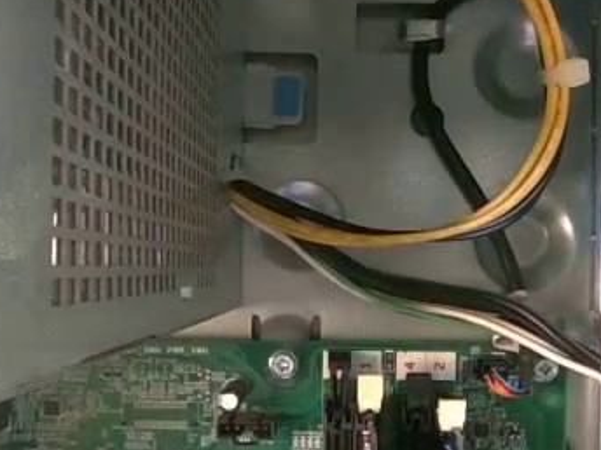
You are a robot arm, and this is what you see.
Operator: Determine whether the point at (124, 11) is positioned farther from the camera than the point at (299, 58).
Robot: No.
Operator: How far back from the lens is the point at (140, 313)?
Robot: About 10 cm from the camera.
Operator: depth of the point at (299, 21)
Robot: Roughly 21 cm from the viewpoint.
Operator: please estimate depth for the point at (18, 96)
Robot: About 6 cm from the camera.
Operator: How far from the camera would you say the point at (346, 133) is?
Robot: Its depth is about 21 cm.
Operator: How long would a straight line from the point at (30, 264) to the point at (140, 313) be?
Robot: That's roughly 4 cm.
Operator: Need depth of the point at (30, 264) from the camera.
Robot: The point at (30, 264) sits about 7 cm away.
